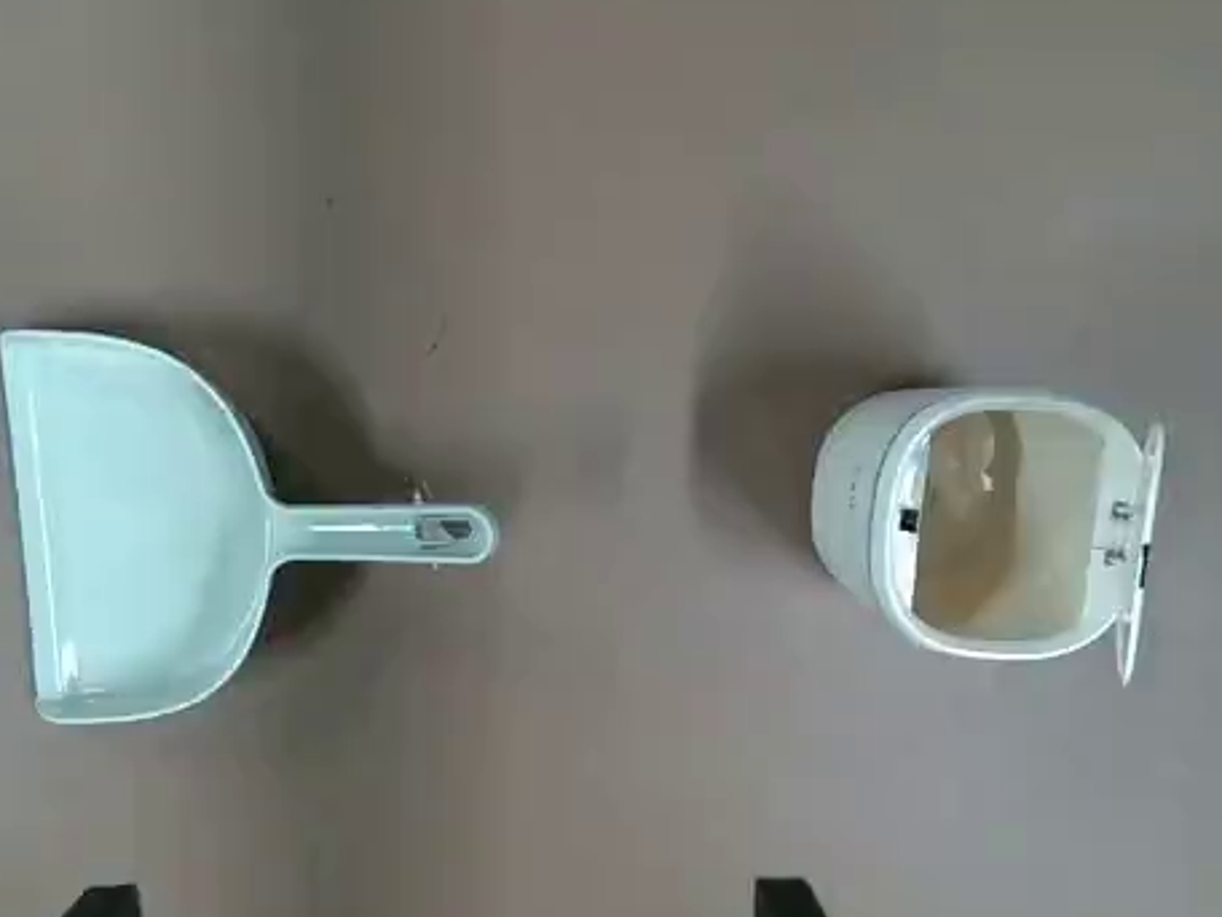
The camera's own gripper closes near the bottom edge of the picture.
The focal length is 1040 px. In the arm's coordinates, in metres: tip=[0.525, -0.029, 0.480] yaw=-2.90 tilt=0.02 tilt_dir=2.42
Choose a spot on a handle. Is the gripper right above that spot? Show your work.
Handle: at (395, 534)
Where the gripper would land: (494, 523)
Gap right in the picture ~ -0.054 m
Gap up in the picture ~ -0.005 m
Picture right, in the arm's axes = (cos(yaw), sin(yaw)) = (cos(-2.90), sin(-2.90)) = (-0.971, -0.239)
Picture up, in the arm's axes = (-sin(yaw), cos(yaw)) = (0.239, -0.971)
Move = gap right * picture right + gap up * picture up = -0.054 * (-0.971, -0.239) + (-0.005) * (0.239, -0.971) = (0.051, 0.018) m
Target = tip + move = (0.525, -0.029) + (0.051, 0.018) = (0.576, -0.011) m
Distance to move = sqrt(0.051**2 + 0.018**2) = 0.054 m
Lined up (within 0.02 m)? 0.054 >= 0.02, so no
